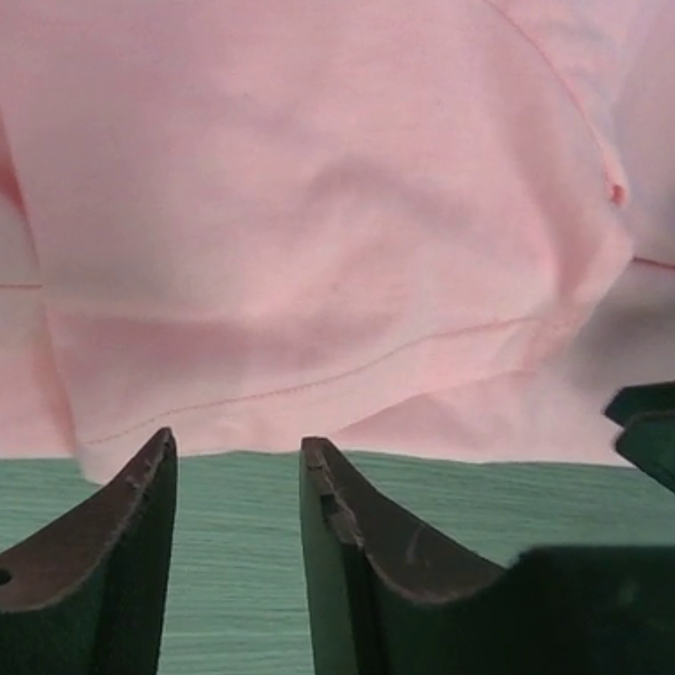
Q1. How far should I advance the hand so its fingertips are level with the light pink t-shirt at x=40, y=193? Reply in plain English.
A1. 5.5 cm in the pointing direction.

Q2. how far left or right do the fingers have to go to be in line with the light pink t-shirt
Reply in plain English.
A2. 4.8 cm left to line up with the light pink t-shirt.

